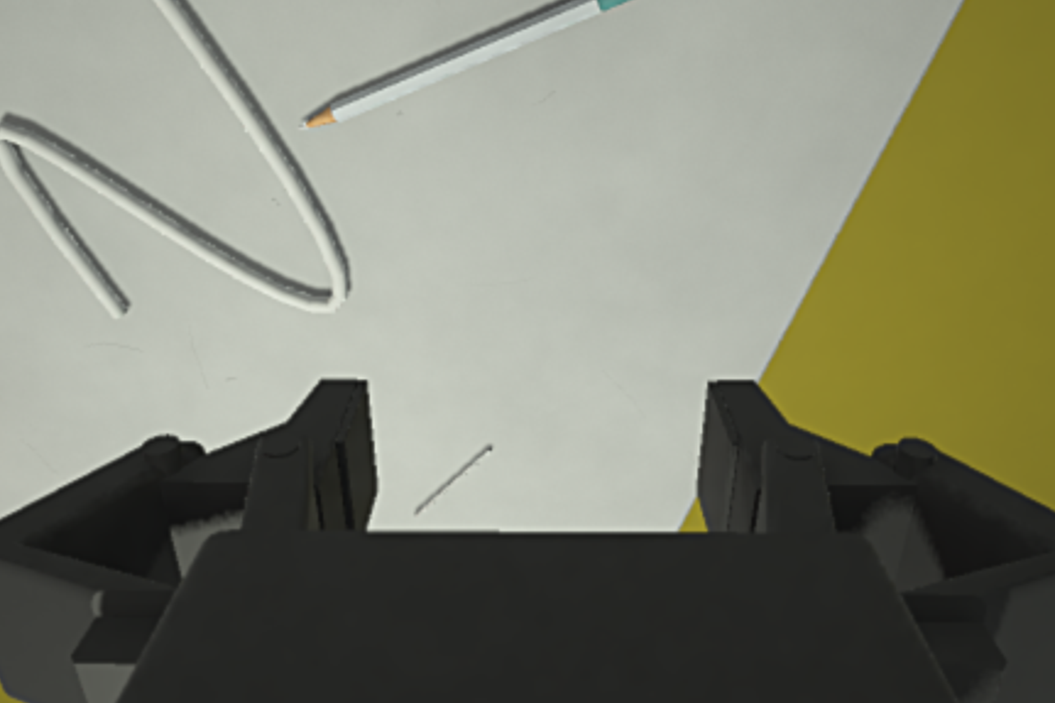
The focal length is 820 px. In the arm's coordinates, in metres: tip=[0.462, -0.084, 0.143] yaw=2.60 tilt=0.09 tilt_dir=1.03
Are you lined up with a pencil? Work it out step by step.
Pencil: at (478, 52)
Where the gripper would land: (537, 83)
Error right in the picture ≈ -0.021 m
Error up in the picture ≈ 0.013 m
Picture right, in the arm's axes = (cos(yaw), sin(yaw)) = (cos(2.60), sin(2.60)) = (-0.857, 0.516)
Picture up, in the arm's axes = (-sin(yaw), cos(yaw)) = (-0.516, -0.857)
Move = error right * picture right + error up * picture up = -0.021 * (-0.857, 0.516) + 0.013 * (-0.516, -0.857) = (0.011, -0.022) m
Goal = tip + move = (0.462, -0.084) + (0.011, -0.022) = (0.473, -0.106) m
Length of the move = sqrt(0.011^2 + (-0.022)^2) = 0.025 m
Lined up (within 0.02 m)? 0.025 >= 0.02, so no
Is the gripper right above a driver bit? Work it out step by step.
Driver bit: at (454, 481)
Where the gripper would land: (537, 83)
Error right in the picture ≈ -0.041 m
Error up in the picture ≈ -0.192 m
Picture right, in the arm's axes = (cos(yaw), sin(yaw)) = (cos(2.60), sin(2.60)) = (-0.857, 0.516)
Picture up, in the arm's axes = (-sin(yaw), cos(yaw)) = (-0.516, -0.857)
Move = error right * picture right + error up * picture up = -0.041 * (-0.857, 0.516) + (-0.192) * (-0.516, -0.857) = (0.134, 0.143) m
Goal = tip + move = (0.462, -0.084) + (0.134, 0.143) = (0.596, 0.059) m
Length of the move = sqrt(0.134^2 + 0.143^2) = 0.196 m
Lined up (within 0.02 m)? 0.196 >= 0.02, so no
